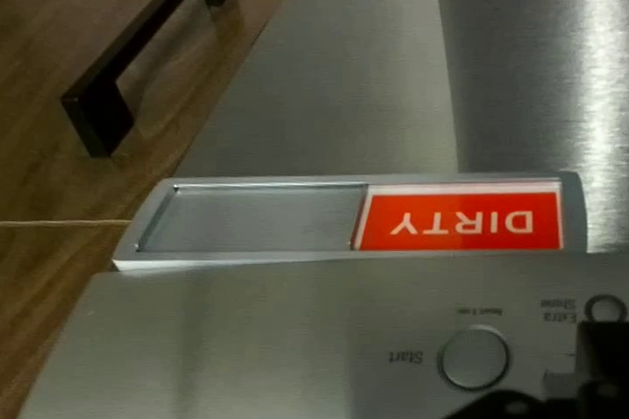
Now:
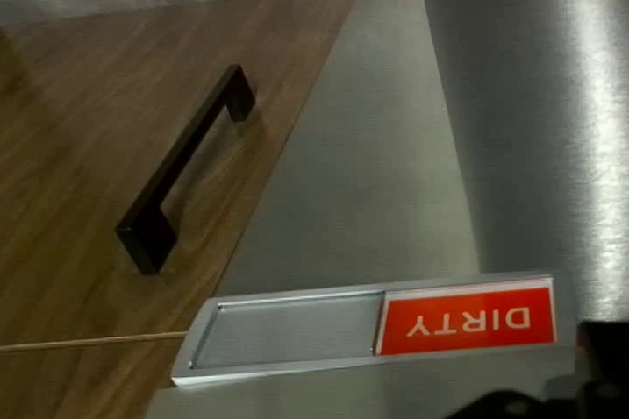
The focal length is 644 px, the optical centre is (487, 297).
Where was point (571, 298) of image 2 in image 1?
[579, 207]
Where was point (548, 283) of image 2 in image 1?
[555, 188]
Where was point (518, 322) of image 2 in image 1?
[520, 226]
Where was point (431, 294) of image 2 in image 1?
[420, 192]
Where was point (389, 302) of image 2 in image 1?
[372, 197]
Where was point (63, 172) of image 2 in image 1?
[10, 44]
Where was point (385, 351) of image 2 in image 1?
[365, 247]
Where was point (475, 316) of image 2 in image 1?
[470, 217]
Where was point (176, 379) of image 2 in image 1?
[119, 263]
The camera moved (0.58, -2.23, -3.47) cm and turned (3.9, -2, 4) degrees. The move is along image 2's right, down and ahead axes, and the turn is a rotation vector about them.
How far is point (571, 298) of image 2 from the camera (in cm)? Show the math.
Same point in image 1: (579, 207)
Lens distortion: small
Corrected for the turn = (579, 207) rotated by (-3.9, 2, -4) degrees = (596, 244)
Parallax in y = 244 - 298 = -54 px
Pixels from centre = 244 - 297 = -53 px
Depth = (focal length * move down - pixels from centre * move ahead) / parallax = (644 * (-2.23) - (-53) * (-3.47)) / (-54) = (-1436.12 - 183.91) / (-54) = -1620.03 / (-54) = 30.0 cm
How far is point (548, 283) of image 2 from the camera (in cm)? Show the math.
Same point in image 1: (555, 188)
Lens distortion: small
Corrected for the turn = (555, 188) rotated by (-3.9, 2, -4) degrees = (571, 227)
Parallax in y = 227 - 283 = -56 px
Pixels from centre = 227 - 297 = -70 px
Depth = (focal length * move down - pixels from centre * move ahead) / parallax = (644 * (-2.23) - (-70) * (-3.47)) / (-56) = (-1436.12 - 242.9) / (-56) = -1679.02 / (-56) = 30.0 cm
